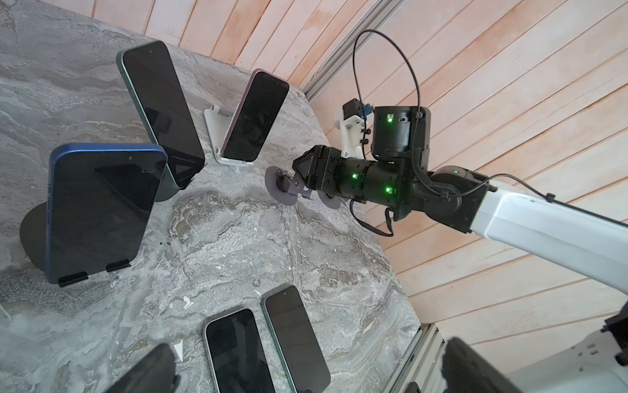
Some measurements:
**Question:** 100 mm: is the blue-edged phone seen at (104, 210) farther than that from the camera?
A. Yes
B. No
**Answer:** A

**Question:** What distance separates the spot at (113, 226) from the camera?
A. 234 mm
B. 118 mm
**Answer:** A

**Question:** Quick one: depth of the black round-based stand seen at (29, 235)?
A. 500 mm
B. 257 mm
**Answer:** B

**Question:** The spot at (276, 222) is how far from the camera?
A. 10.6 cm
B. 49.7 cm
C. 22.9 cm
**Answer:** B

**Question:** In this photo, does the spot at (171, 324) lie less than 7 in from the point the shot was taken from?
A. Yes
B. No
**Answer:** B

